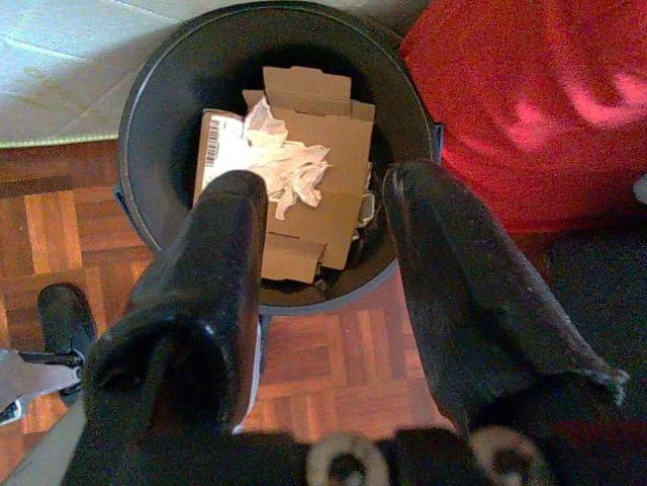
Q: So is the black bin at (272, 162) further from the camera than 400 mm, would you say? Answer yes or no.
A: Yes.
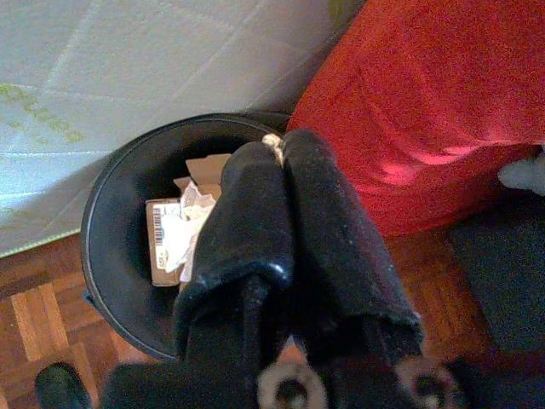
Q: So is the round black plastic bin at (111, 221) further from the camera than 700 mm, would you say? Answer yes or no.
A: No.
